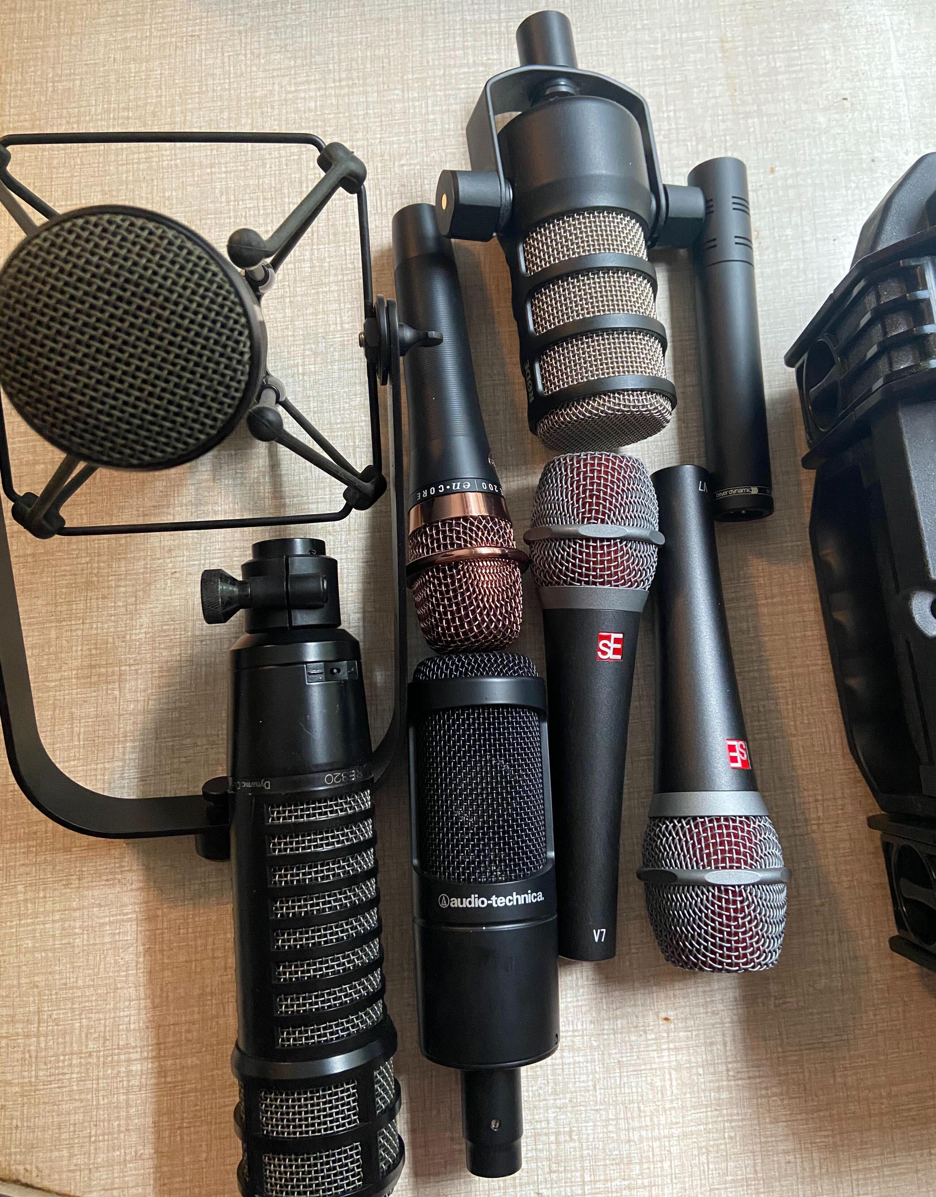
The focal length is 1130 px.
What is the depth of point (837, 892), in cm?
42.5
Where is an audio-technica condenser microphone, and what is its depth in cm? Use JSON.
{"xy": [481, 886], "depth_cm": 36.6}
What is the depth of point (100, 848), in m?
0.42
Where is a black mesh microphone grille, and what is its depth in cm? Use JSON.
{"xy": [480, 779], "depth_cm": 36.9}
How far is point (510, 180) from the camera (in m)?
0.41
